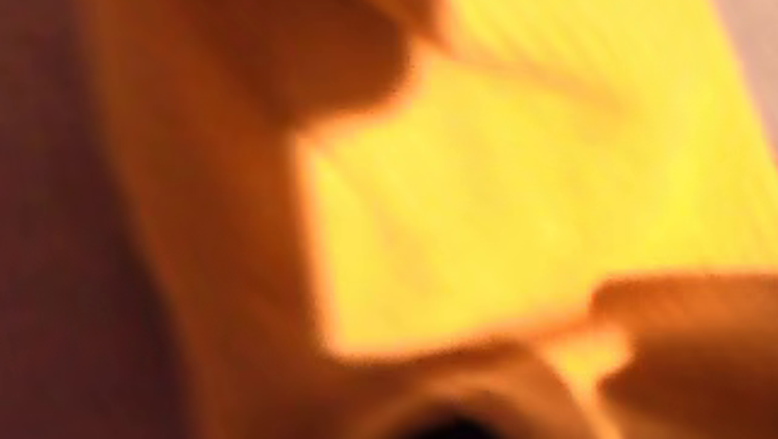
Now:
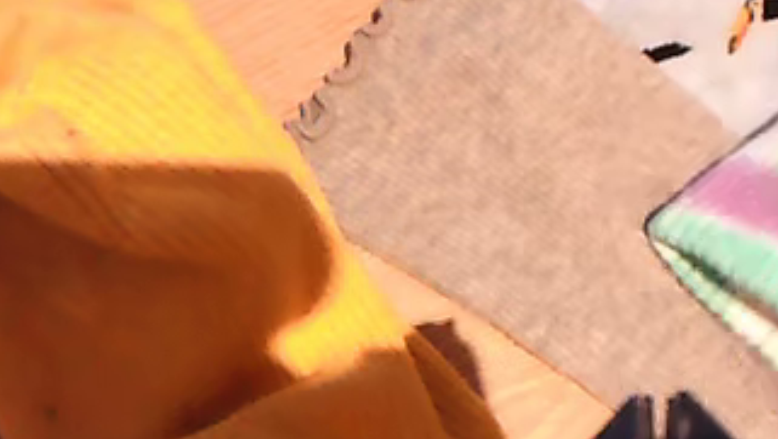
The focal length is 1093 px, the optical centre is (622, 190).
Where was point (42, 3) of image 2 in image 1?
out of view
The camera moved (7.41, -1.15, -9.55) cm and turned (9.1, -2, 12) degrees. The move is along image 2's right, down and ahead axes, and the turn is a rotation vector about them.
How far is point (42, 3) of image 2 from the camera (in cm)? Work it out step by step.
Match in image 1: out of view, so can't triangulate
Depth by eye ≈ 23.7 cm
